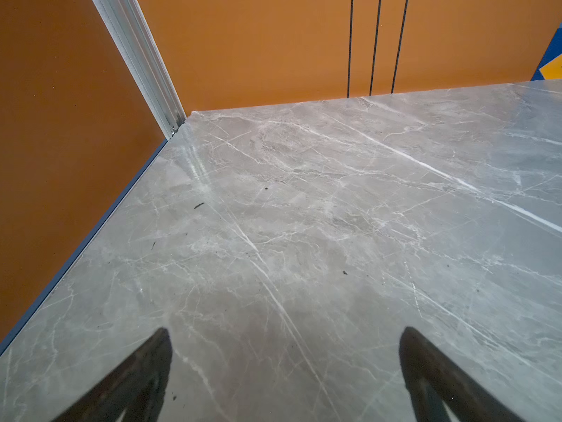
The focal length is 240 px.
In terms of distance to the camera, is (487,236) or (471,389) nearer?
(471,389)

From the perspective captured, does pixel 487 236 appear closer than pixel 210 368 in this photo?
No

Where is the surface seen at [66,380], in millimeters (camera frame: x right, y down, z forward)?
(-152, 112, 174)

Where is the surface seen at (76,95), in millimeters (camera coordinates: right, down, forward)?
(-265, -141, 311)

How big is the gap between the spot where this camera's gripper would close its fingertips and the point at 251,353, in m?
0.083

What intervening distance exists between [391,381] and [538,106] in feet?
1.219

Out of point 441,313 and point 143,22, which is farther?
point 143,22

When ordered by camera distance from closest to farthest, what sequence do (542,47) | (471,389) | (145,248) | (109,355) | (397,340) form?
(471,389) → (397,340) → (109,355) → (145,248) → (542,47)

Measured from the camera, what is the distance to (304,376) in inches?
5.92

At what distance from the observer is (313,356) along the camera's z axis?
15.7cm

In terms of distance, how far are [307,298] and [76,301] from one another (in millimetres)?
205

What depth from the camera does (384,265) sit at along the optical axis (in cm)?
18.9

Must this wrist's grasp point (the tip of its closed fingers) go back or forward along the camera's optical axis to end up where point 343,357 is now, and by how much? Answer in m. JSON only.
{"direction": "forward", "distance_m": 0.058}

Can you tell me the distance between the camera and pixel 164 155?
1.168 ft

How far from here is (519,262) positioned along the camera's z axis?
17.2 centimetres

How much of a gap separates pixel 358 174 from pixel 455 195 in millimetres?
93

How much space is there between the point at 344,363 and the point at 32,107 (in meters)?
0.386

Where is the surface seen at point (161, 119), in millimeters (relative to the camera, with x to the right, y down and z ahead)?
(-229, -164, 458)

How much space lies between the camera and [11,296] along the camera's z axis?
0.803 ft

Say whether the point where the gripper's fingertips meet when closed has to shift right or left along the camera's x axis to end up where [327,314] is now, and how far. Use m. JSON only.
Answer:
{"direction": "right", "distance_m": 0.032}

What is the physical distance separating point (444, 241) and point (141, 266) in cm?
27.1

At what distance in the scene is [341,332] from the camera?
0.163m

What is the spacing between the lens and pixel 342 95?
41.4cm

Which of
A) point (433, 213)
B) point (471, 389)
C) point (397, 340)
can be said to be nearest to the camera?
point (471, 389)

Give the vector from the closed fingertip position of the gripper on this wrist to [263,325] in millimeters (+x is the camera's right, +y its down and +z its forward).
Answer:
(-14, 29, 80)

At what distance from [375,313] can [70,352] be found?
0.757ft

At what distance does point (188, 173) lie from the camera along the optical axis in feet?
1.040
